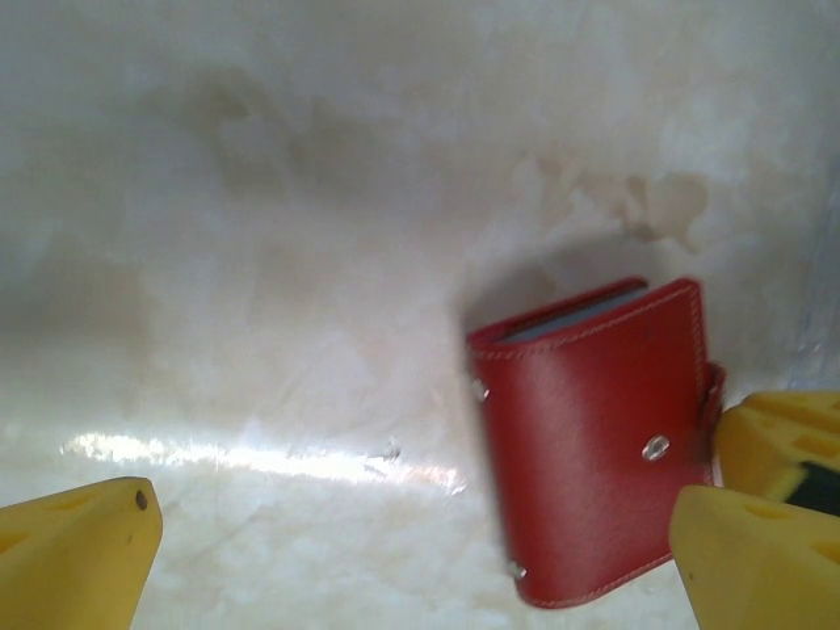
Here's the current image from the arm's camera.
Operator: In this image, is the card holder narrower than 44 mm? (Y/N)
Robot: N
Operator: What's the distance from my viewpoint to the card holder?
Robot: 162 mm
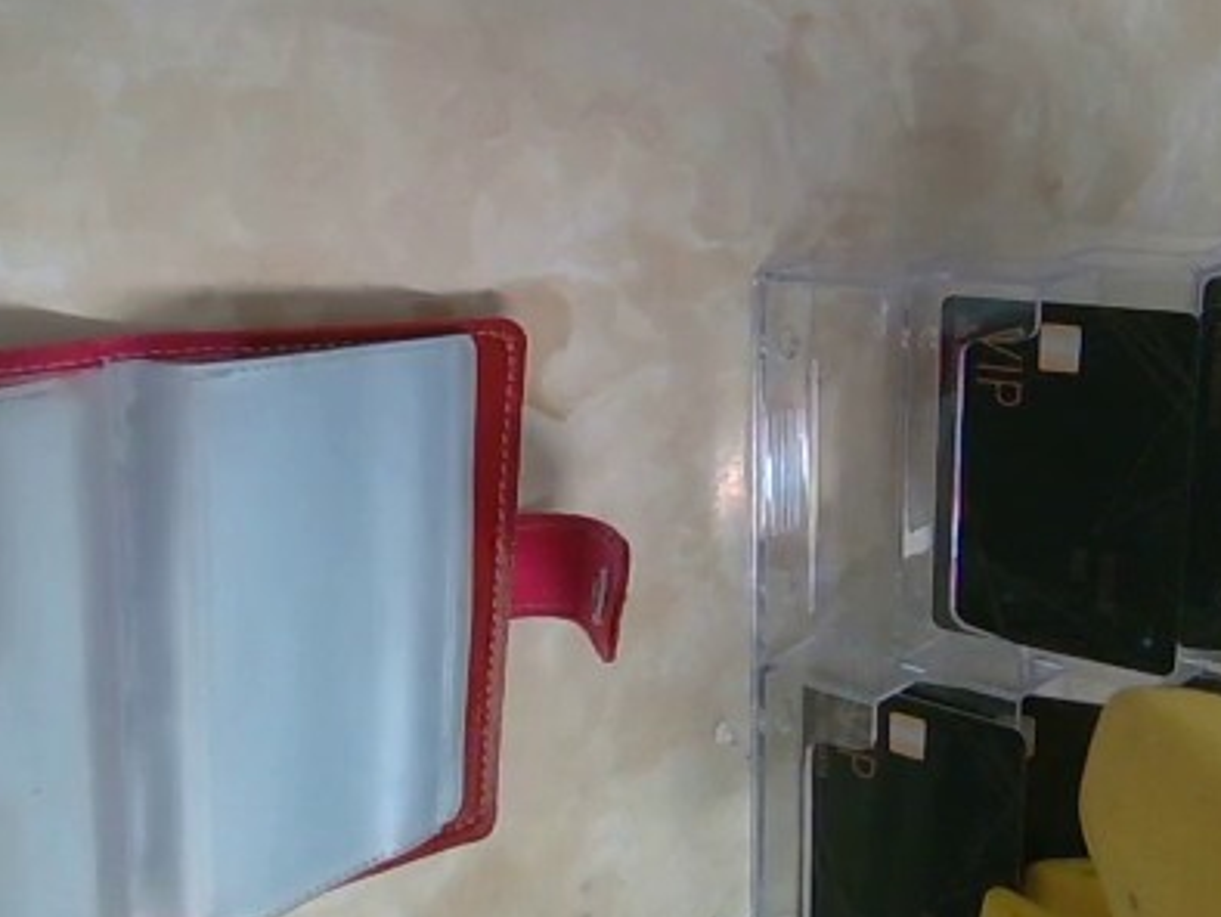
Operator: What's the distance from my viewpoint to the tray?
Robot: 299 mm
